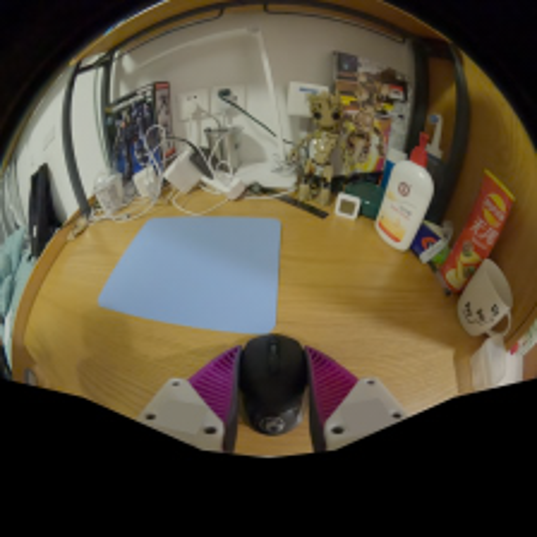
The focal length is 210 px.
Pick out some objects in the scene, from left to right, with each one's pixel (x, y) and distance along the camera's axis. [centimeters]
1. white power adapter: [147, 180], 41.8 cm
2. white power adapter: [183, 173], 39.7 cm
3. blue mouse pad: [216, 274], 27.2 cm
4. white power adapter: [233, 188], 37.9 cm
5. gold robot figurine: [324, 109], 30.6 cm
6. small white digital thermometer: [346, 207], 35.8 cm
7. white pump bottle: [408, 195], 24.7 cm
8. blue toothpaste box: [430, 233], 30.0 cm

